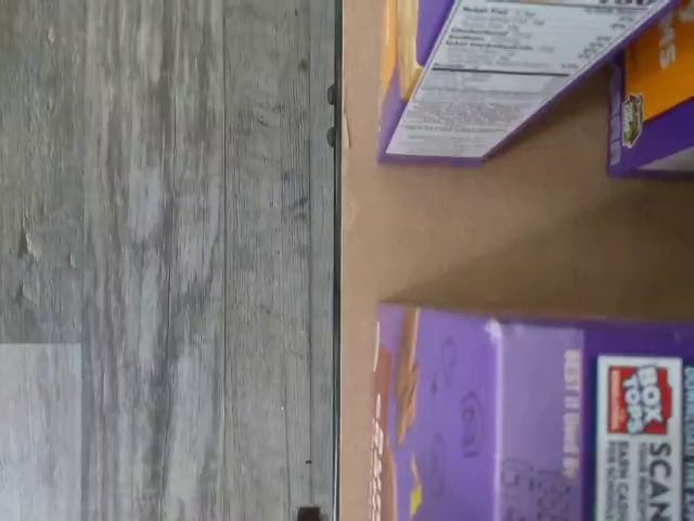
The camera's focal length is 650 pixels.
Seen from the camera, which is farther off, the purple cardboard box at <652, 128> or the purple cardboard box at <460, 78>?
The purple cardboard box at <652, 128>.
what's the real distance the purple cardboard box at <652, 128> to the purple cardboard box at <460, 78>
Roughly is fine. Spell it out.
One hundred twenty-one millimetres.
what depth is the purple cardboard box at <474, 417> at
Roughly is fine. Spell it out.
One hundred six millimetres.
